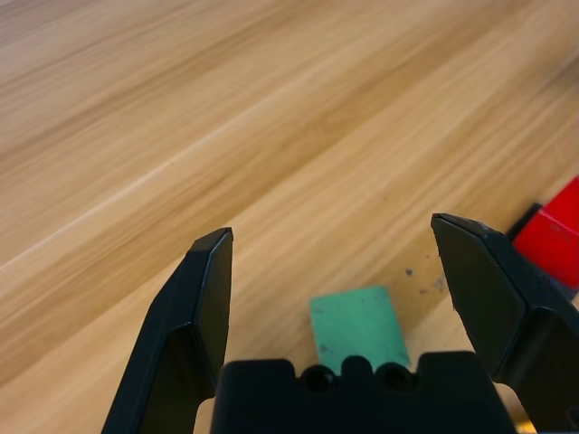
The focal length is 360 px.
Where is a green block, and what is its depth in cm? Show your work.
Pixel: (354, 327)
Edge pixels: (315, 341), (399, 325)
Size in the image = √((399 − 315)² + (341 − 325)²) = 86 px
Real size ≈ 4.0 cm
Depth = focal length × real size / size in the image = 360 × 4.0 / 86 = 16.7 cm
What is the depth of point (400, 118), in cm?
30.3
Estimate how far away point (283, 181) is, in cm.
27.4
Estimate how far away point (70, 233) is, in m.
0.264
